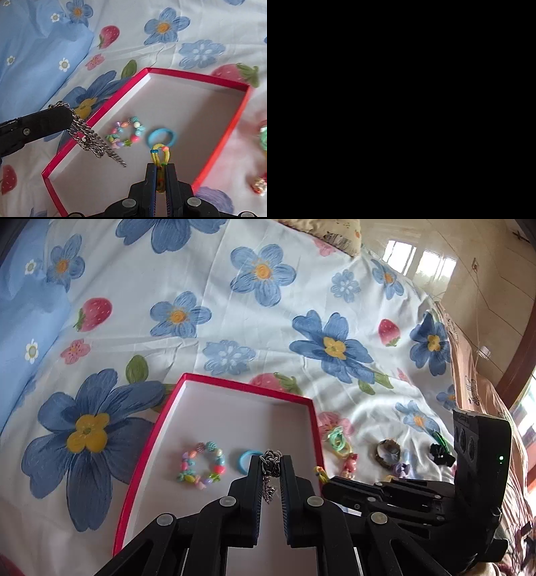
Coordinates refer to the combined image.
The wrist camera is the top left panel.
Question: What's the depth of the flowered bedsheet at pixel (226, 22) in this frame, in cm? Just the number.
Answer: 37.5

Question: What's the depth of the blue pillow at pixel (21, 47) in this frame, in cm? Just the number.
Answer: 64.6

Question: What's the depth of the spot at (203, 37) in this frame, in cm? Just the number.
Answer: 40.0

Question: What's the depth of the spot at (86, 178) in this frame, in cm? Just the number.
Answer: 24.6

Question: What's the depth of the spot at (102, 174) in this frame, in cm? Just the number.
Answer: 23.8

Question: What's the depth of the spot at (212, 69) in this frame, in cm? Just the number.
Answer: 32.3

